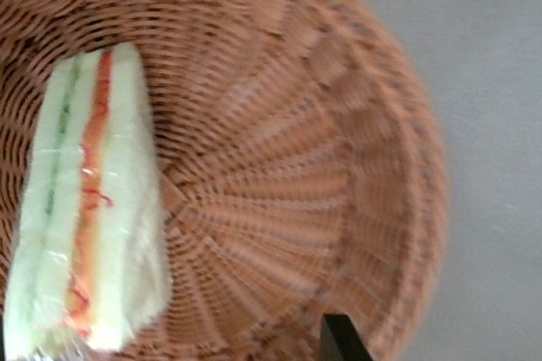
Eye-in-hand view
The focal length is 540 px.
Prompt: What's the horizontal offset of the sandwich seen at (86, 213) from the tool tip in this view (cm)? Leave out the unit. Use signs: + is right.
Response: -3.8

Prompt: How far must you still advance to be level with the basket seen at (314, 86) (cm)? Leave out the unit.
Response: 13.1

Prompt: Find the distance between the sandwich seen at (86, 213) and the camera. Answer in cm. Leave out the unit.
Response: 23.0

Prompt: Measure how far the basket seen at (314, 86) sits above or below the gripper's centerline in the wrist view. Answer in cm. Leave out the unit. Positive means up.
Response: +6.5

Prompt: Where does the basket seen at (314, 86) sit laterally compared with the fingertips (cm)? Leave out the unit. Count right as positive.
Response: +6.9

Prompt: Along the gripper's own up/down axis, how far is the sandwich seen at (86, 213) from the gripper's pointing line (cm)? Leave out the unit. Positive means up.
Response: +1.4

